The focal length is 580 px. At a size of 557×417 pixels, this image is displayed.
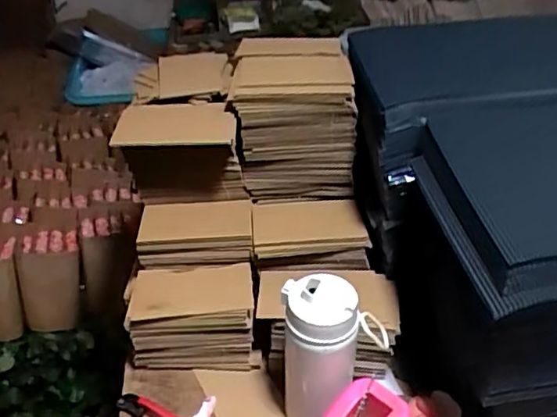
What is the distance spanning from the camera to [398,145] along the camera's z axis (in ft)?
1.966

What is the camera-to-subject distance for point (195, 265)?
730mm

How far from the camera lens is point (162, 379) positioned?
0.710 metres

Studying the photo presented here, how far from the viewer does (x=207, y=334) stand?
67.8cm

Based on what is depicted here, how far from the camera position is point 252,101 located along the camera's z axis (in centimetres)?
71.9

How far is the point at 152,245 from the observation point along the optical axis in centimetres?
72.4

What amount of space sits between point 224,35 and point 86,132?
613 millimetres

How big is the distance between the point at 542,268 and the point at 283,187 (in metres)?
0.398

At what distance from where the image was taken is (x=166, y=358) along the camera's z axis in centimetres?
70.3

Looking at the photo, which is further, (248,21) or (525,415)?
(248,21)

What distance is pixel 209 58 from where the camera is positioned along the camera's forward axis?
82.8 cm

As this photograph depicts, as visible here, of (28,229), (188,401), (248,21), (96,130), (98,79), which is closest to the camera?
(188,401)

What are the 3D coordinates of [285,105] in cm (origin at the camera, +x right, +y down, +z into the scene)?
(0.9, -12.7, 71.5)

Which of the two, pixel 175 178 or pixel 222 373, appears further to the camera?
pixel 175 178

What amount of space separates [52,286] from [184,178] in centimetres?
90.2

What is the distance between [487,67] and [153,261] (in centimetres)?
59.3

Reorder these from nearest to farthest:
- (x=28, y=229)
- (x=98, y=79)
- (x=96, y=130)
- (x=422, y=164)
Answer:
(x=422, y=164)
(x=28, y=229)
(x=96, y=130)
(x=98, y=79)

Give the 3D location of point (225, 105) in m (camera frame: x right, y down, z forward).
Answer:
(-0.067, -0.132, 0.734)

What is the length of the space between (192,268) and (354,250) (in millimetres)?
205

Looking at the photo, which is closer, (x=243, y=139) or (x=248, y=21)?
(x=243, y=139)

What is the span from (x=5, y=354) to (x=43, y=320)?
0.723 feet

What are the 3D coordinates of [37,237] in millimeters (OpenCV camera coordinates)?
(-592, 70, 1417)

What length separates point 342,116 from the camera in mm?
708
